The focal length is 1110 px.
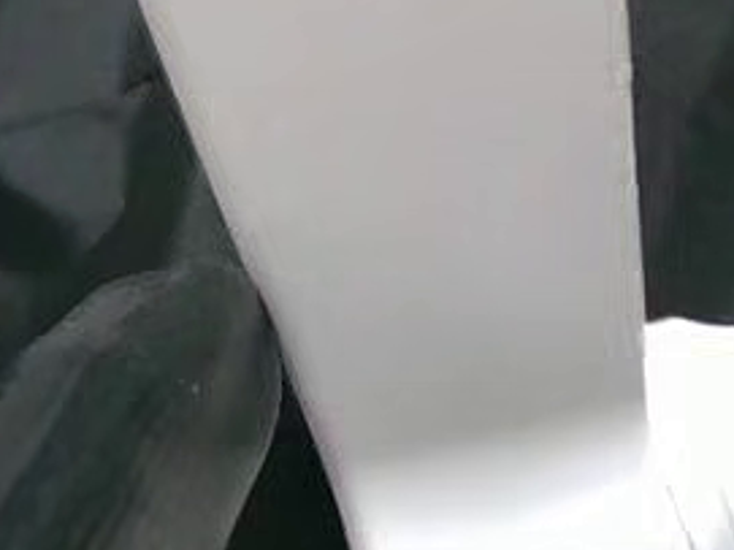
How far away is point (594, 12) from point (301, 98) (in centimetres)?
2.2

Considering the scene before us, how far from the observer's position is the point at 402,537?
11.1 cm

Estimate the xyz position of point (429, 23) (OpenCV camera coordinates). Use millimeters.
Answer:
(4, -18, 76)

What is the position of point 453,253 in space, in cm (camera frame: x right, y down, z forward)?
(0.7, -0.2, 9.0)

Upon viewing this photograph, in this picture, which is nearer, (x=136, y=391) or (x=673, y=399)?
(x=136, y=391)

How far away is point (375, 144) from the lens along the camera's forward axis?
83 mm

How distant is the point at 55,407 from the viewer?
7.2cm

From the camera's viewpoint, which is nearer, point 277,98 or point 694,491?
point 277,98

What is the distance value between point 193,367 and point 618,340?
39 mm

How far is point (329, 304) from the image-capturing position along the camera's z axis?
0.094 meters

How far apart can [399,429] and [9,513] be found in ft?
0.148

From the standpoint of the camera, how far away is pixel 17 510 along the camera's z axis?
0.214ft

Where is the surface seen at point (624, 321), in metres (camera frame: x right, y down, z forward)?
(0.023, 0.004, 0.096)

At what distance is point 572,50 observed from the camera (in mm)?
77

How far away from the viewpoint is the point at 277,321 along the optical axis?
0.096m

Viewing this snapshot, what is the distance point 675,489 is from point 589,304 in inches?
1.06

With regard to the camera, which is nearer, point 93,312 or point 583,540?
point 93,312

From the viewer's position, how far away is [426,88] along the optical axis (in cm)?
8.0

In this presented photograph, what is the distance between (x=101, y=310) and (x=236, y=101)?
1.8 centimetres

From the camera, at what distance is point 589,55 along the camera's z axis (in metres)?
0.078
